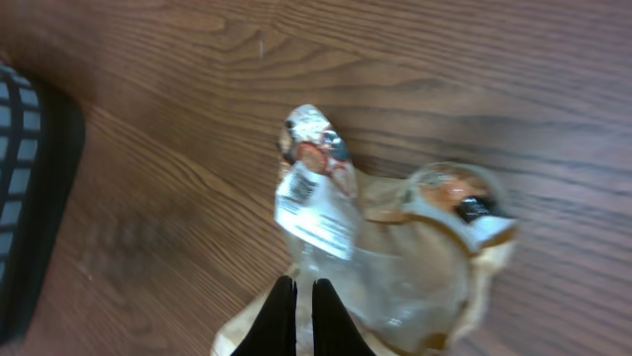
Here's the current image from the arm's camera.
**Question:** How far in the gripper's pointing direction does the white label near (316, 208) lie beyond the fingertips?
[A] 6.9 cm
[B] 4.6 cm
[C] 10.3 cm
**Answer:** [A]

